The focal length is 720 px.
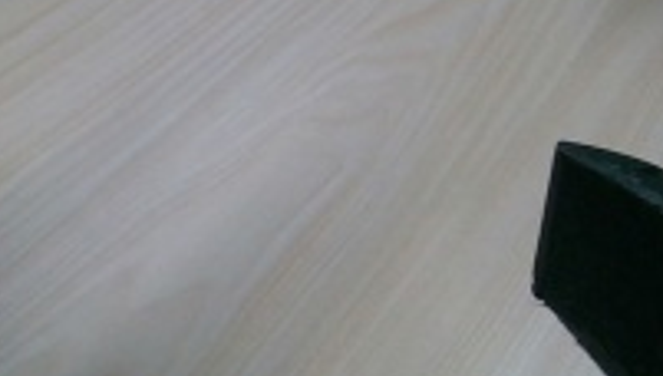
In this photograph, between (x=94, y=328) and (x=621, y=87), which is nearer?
(x=94, y=328)

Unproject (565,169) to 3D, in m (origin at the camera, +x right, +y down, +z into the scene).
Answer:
(0.028, -0.003, 0.096)

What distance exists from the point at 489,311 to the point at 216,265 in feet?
0.313

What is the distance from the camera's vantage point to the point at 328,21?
1.021ft

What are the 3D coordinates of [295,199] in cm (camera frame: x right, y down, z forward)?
(-1.4, 0.4, 26.6)

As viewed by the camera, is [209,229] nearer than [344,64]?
Yes

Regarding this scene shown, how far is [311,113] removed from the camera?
0.286 metres

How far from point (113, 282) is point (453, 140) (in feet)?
0.469

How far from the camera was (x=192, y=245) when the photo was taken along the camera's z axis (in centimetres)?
24.9

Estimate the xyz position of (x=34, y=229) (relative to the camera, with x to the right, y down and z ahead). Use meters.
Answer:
(-0.104, 0.015, 0.239)

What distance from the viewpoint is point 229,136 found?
0.896 ft

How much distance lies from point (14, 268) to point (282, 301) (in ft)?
0.301

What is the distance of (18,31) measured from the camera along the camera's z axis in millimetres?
275

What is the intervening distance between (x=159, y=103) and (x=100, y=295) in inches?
3.17

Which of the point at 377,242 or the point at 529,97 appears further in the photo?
the point at 529,97

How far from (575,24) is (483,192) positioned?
0.346 feet

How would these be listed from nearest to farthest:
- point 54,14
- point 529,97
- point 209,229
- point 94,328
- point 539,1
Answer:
point 94,328 < point 209,229 < point 54,14 < point 529,97 < point 539,1

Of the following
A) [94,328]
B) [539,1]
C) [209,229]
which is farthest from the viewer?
[539,1]

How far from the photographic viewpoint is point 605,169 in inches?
3.59

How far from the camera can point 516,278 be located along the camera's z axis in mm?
271

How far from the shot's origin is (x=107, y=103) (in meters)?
0.268

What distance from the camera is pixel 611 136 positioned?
1.019 ft

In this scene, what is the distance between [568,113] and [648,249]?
237mm
